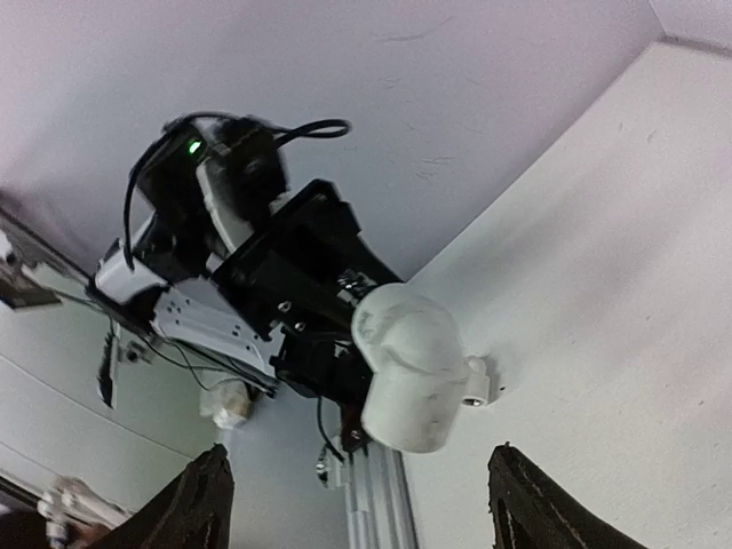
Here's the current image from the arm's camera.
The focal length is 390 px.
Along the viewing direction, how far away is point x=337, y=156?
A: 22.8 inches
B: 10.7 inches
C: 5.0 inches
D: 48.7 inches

A

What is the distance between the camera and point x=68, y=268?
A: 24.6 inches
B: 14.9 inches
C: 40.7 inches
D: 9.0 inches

A

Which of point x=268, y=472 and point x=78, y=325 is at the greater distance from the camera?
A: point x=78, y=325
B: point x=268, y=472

A

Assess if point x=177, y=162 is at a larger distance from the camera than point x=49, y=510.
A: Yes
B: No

B

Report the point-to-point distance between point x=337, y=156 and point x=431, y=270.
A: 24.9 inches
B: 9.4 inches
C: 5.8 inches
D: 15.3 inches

B

